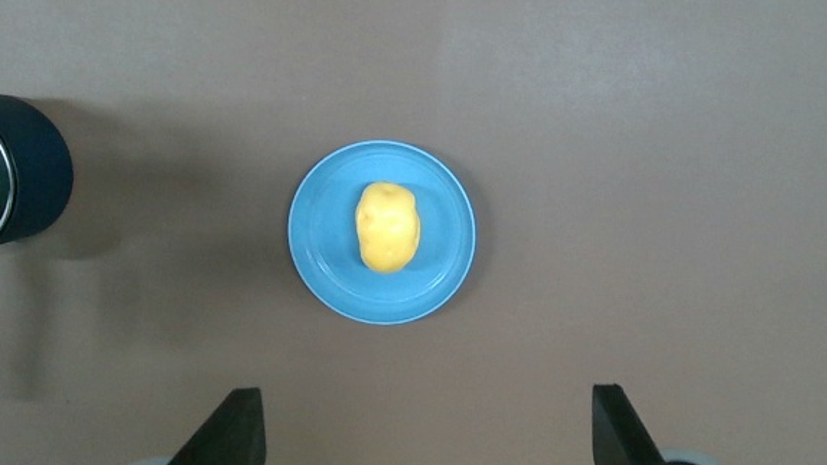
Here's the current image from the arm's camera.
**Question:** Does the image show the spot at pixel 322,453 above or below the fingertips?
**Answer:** Below.

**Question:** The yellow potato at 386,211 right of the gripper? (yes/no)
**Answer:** No.

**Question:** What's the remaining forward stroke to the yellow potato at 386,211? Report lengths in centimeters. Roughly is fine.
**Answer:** 39 centimeters.

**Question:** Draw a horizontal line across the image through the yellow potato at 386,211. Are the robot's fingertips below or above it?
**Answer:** Below.

